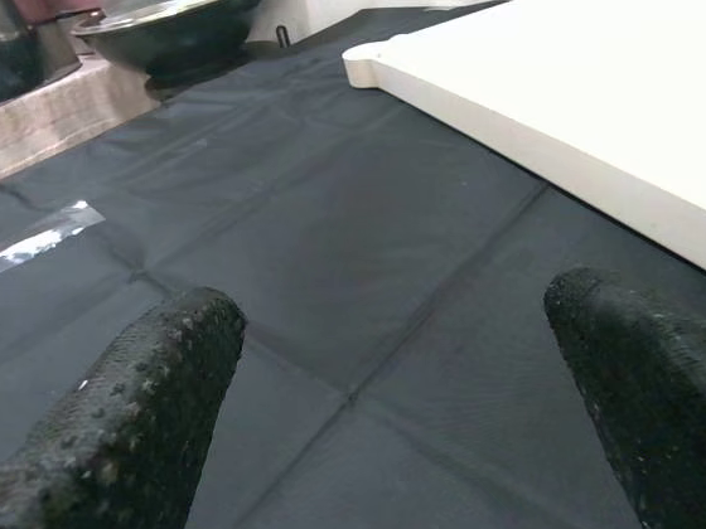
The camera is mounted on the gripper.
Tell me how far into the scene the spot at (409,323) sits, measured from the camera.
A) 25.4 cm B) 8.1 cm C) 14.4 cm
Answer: A)
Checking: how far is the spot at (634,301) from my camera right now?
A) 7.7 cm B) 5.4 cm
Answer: A)
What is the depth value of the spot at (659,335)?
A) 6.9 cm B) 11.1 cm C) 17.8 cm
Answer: A)
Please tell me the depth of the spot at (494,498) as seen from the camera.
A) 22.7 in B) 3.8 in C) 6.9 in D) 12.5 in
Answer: C)
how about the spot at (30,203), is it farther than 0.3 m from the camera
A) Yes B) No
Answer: A)
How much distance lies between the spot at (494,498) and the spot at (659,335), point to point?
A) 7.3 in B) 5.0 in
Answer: B)
